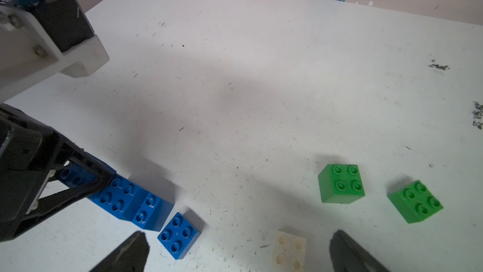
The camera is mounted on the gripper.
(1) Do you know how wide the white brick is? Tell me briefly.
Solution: Around 3.2 centimeters, I'd say.
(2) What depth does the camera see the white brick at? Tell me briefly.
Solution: Approximately 18.5 centimeters.
